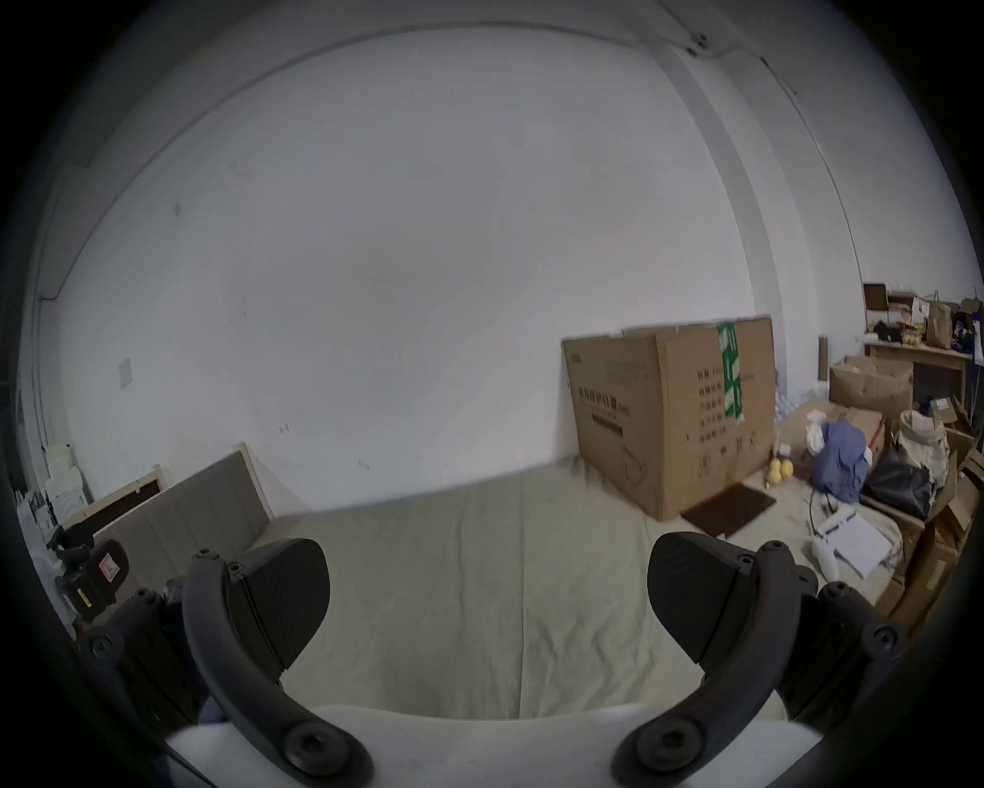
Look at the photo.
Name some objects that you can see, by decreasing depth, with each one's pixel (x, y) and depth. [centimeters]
- large cardboard box: [674, 417], 61.5 cm
- dark brown flat board: [729, 511], 58.4 cm

